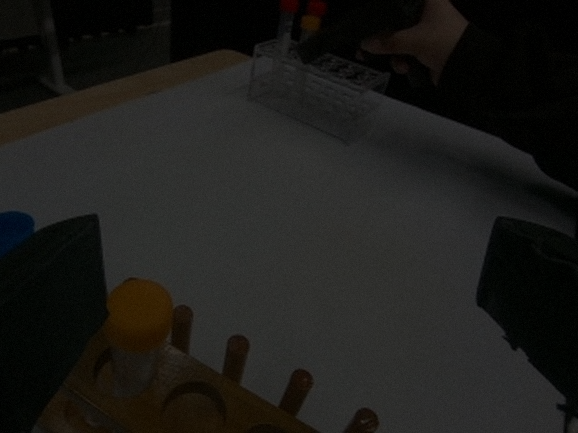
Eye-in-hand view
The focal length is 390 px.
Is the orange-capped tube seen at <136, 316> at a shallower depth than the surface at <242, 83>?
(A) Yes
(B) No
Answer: (A) Yes
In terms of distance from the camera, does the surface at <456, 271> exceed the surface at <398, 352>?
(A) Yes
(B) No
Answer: (A) Yes
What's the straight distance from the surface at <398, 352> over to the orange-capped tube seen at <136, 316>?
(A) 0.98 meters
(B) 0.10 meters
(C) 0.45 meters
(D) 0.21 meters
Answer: (D) 0.21 meters
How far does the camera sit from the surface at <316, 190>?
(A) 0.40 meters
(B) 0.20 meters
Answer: (A) 0.40 meters
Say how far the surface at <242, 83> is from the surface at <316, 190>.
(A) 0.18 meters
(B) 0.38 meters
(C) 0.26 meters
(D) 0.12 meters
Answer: (C) 0.26 meters
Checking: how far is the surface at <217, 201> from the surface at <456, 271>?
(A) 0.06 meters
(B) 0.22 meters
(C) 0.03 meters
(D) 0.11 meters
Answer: (B) 0.22 meters
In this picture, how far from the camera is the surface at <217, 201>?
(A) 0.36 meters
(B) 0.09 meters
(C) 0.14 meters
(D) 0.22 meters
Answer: (A) 0.36 meters
